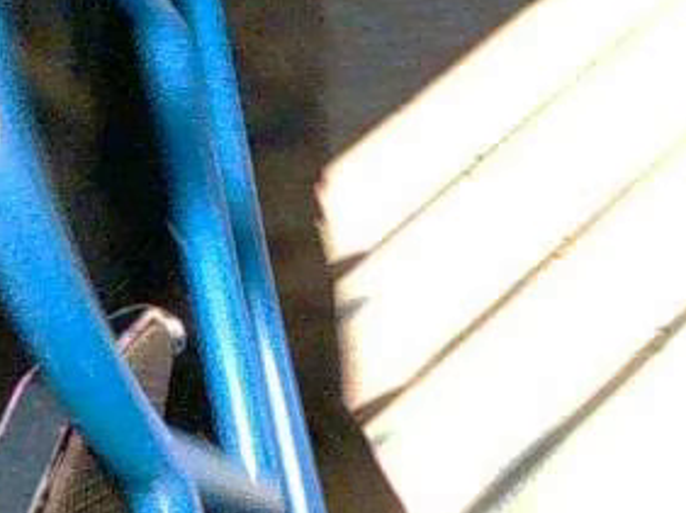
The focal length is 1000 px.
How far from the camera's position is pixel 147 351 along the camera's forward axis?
0.340 ft

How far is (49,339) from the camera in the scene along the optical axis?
8.1 centimetres

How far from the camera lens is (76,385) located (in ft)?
0.274

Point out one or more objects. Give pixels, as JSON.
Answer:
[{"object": "blue hanger", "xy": [69, 297]}]

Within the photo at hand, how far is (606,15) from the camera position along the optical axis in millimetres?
1024

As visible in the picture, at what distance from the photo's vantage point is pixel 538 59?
1019 mm
